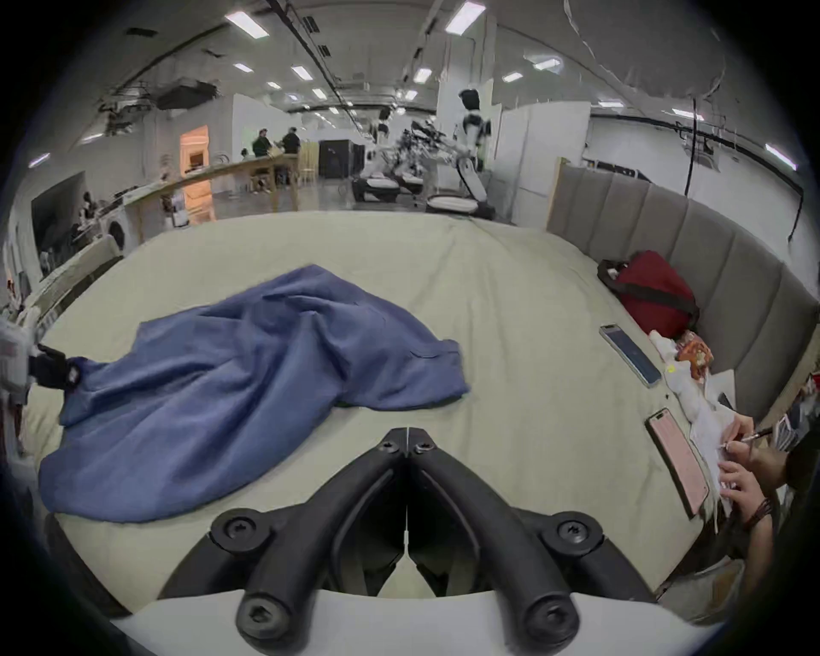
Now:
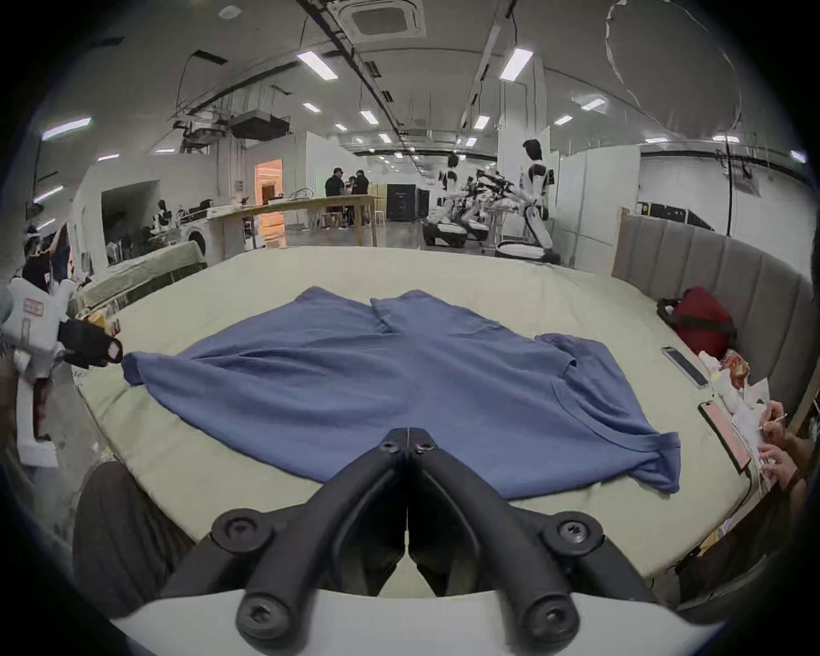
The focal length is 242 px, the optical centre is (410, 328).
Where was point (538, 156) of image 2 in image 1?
[475, 107]
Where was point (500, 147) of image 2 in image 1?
[440, 99]
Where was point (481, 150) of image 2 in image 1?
[421, 104]
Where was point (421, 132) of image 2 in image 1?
[358, 86]
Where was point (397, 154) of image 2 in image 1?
[333, 109]
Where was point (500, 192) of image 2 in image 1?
[432, 144]
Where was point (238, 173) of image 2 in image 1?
[164, 146]
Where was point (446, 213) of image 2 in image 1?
[379, 167]
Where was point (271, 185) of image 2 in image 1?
[200, 154]
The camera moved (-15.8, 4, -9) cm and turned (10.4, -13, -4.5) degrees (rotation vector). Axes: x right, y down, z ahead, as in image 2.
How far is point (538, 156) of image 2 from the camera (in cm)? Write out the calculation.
Match in image 1: (475, 107)
Lens distortion: too large to triangulate
Depth ≈ 185.7 cm
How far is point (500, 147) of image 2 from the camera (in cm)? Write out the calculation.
Match in image 1: (440, 99)
Lens distortion: too large to triangulate
Depth ≈ 441.0 cm
